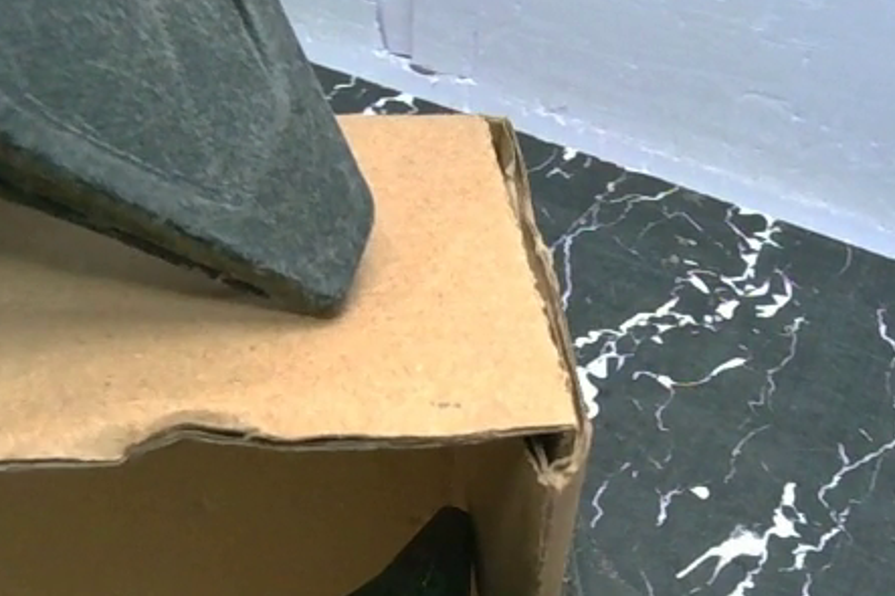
- need to line the fingers up with the cardboard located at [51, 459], which way, left or right?
- left
- Estimate how far from the lens the cardboard is. (Unit: centimeters) Spell it out.
- eight centimetres
